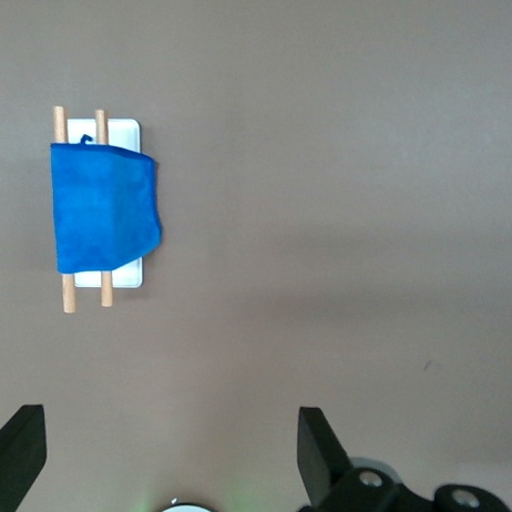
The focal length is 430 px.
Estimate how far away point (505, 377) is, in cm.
67.1
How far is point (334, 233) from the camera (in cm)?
63.2
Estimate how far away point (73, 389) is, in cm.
68.5
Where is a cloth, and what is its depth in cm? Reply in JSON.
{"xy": [108, 226], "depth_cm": 52.6}
